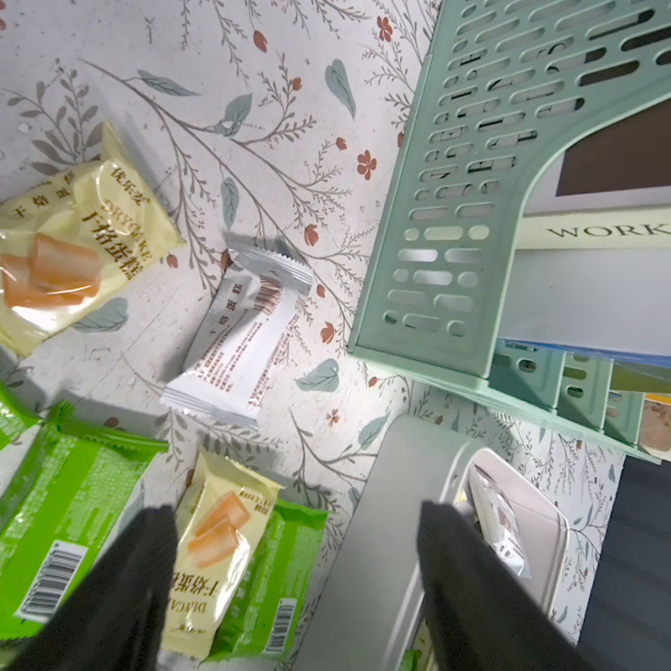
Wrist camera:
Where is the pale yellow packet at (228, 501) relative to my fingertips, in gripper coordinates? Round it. Left: 0.03 m / down: 0.09 m / forward: 0.08 m
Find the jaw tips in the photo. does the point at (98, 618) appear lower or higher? Lower
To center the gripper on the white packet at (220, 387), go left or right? Left
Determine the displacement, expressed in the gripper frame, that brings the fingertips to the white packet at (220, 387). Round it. Left: 0.03 m / down: 0.04 m / forward: 0.10 m
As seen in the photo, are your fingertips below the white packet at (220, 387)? Yes
